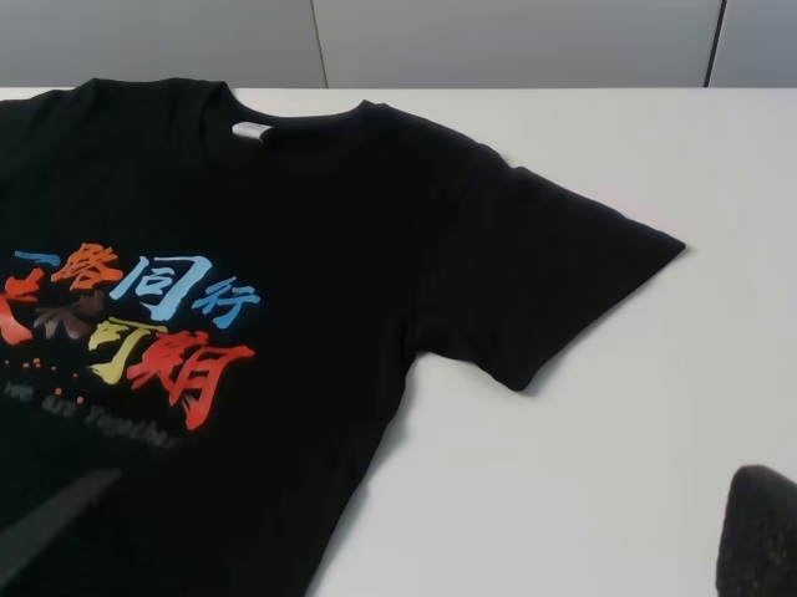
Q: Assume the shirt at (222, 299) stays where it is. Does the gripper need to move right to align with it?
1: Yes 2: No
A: 2
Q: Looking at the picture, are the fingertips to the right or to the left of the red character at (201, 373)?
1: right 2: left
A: 1
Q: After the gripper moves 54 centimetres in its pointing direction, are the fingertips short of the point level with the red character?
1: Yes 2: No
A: 2
